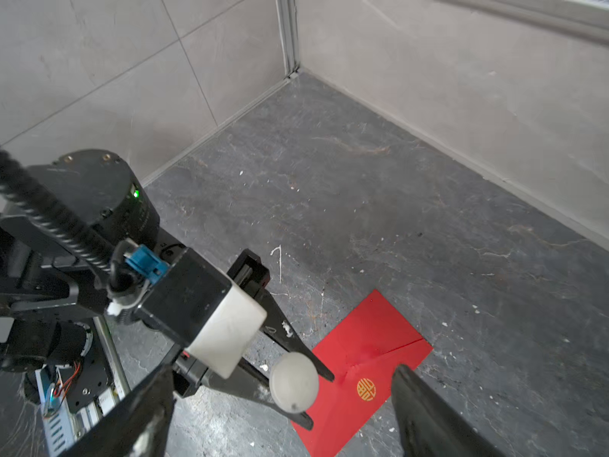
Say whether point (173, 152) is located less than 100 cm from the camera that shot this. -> Yes.
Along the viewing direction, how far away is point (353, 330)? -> 40.8 cm.
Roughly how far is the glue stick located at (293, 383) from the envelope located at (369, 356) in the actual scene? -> 29.7 cm.
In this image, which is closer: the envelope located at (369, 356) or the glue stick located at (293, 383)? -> The glue stick.
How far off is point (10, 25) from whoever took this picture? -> 36.9 cm.
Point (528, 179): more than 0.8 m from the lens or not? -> No.
